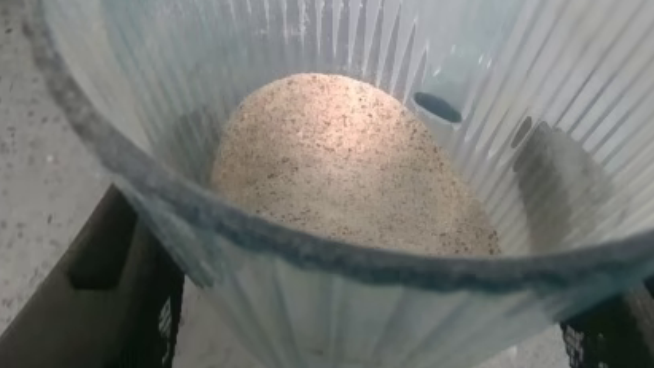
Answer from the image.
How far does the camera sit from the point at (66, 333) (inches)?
2.8 inches
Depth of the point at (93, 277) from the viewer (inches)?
3.1 inches
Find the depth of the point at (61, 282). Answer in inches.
3.0 inches
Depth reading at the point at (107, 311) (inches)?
2.9 inches
